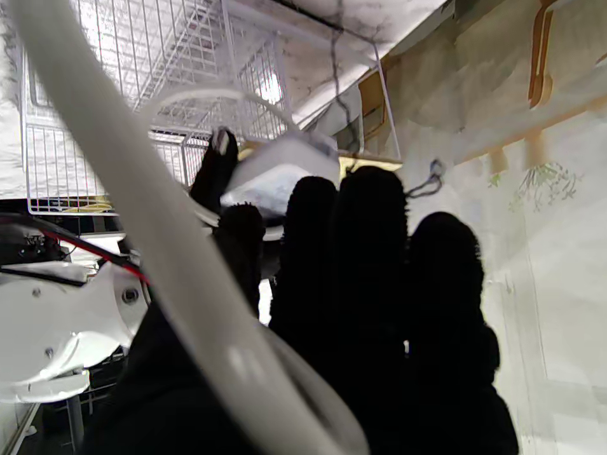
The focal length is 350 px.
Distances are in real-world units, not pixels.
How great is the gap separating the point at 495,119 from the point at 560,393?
0.425 metres

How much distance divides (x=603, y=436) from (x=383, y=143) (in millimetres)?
651

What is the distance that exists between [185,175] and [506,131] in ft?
1.872

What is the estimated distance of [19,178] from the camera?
2.384ft

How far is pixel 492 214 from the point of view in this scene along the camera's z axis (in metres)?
0.586

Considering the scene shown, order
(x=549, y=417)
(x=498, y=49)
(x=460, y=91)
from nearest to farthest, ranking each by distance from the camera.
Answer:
(x=549, y=417)
(x=498, y=49)
(x=460, y=91)

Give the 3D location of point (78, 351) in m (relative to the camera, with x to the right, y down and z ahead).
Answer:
(-0.173, 0.095, 0.254)

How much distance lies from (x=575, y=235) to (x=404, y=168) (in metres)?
0.355

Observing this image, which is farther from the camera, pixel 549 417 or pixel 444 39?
pixel 444 39

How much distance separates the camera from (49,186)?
79.6 centimetres

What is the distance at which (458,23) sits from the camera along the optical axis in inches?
27.00

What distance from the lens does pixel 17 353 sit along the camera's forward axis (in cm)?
23.6

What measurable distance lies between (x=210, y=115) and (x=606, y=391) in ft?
2.291

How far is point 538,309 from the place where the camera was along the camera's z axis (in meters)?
0.513

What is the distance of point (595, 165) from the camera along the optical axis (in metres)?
0.466

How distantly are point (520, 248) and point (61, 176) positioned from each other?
909 mm

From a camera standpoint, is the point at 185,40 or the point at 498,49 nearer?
the point at 185,40

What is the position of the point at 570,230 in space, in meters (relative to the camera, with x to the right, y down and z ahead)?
(0.364, 0.004, 0.485)

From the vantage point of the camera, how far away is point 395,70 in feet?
2.698

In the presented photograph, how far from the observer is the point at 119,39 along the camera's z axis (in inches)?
15.87

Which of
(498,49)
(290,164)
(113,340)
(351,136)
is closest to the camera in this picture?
(290,164)

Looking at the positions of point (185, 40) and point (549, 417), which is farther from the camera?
point (549, 417)

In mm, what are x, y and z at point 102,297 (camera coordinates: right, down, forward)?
(-154, 53, 255)
